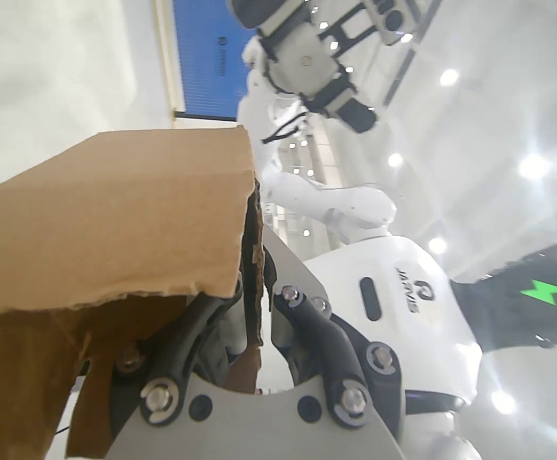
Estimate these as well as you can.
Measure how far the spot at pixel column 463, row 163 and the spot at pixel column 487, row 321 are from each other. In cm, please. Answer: 435 centimeters.
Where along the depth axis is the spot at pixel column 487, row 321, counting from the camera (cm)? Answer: 46 centimeters.
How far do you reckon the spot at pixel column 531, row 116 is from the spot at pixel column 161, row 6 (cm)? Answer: 433 centimeters.
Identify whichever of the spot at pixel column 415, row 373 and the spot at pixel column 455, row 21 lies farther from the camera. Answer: The spot at pixel column 455, row 21.
